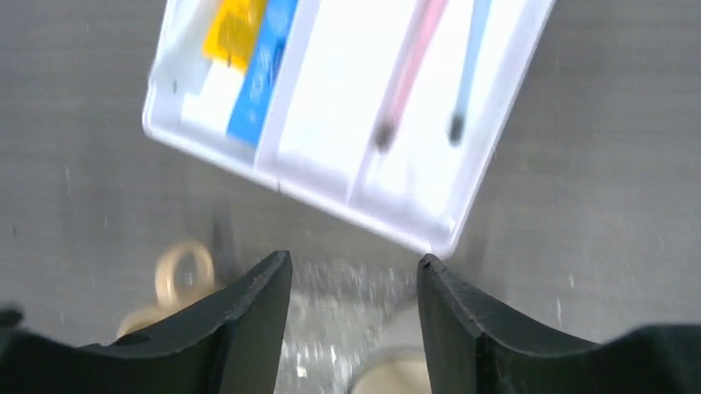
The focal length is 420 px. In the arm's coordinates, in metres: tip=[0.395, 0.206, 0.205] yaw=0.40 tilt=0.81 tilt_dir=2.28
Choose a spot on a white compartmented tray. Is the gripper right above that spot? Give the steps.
White compartmented tray: pixel (403, 190)
Going straight down, the gripper lands at: (429, 208)
Gap right in the image: about -0.021 m
Gap up in the image: about 0.013 m
Image right, in the arm's axes = (cos(yaw), sin(yaw)) = (cos(0.40), sin(0.40)) = (0.921, 0.389)
Image up, in the arm's axes = (-sin(yaw), cos(yaw)) = (-0.389, 0.921)
Move = gap right * image right + gap up * image up = -0.021 * (0.921, 0.389) + 0.013 * (-0.389, 0.921) = (-0.024, 0.004) m
Target = tip + move = (0.395, 0.206) + (-0.024, 0.004) = (0.371, 0.210) m
Length of the move = sqrt((-0.024)^2 + 0.004^2) = 0.024 m
Lined up (within 0.02 m)? 0.024 >= 0.02, so no
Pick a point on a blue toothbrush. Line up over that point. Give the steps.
Blue toothbrush: pixel (481, 21)
Going straight down, the gripper lands at: (429, 208)
Gap right in the image: about 0.035 m
Gap up in the image: about 0.133 m
Image right, in the arm's axes = (cos(yaw), sin(yaw)) = (cos(0.40), sin(0.40)) = (0.921, 0.389)
Image up, in the arm's axes = (-sin(yaw), cos(yaw)) = (-0.389, 0.921)
Move = gap right * image right + gap up * image up = 0.035 * (0.921, 0.389) + 0.133 * (-0.389, 0.921) = (-0.020, 0.136) m
Target = tip + move = (0.395, 0.206) + (-0.020, 0.136) = (0.375, 0.342) m
Length of the move = sqrt((-0.020)^2 + 0.136^2) = 0.137 m
Lined up already (within 0.02 m)? 0.137 >= 0.02, so no
